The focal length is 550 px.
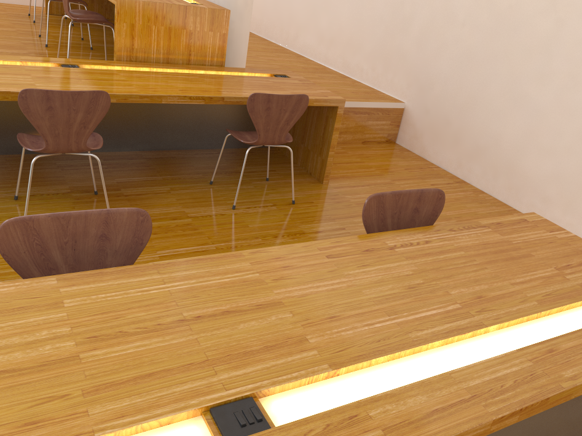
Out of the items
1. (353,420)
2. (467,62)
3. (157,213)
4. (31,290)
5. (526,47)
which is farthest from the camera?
(467,62)

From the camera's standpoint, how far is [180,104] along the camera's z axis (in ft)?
12.4

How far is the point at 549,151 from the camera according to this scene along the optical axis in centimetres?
369

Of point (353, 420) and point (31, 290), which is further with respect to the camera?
point (31, 290)

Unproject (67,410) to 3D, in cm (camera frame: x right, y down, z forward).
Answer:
(-40, 34, 97)

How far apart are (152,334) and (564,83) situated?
11.0 ft

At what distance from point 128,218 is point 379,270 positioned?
2.41ft

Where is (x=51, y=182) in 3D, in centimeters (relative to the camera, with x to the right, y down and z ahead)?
(-138, -20, 314)

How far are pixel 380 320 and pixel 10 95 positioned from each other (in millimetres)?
2138

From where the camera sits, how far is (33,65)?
3.13 metres

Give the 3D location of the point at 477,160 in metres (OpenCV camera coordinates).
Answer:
(1.45, -0.45, 4.23)

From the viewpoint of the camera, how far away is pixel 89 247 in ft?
4.90

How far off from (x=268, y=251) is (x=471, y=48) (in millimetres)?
3276

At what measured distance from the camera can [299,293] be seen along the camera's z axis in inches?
56.2

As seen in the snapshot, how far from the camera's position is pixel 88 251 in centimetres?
150

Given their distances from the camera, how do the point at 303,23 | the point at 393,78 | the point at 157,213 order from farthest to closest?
the point at 303,23
the point at 393,78
the point at 157,213

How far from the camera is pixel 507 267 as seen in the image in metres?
1.76

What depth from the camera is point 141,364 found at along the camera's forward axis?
3.63ft

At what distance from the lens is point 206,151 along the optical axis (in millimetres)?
4005

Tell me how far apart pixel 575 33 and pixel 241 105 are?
2.28m

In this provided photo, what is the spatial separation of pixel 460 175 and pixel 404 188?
0.69 meters

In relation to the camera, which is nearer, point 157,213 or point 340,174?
point 157,213
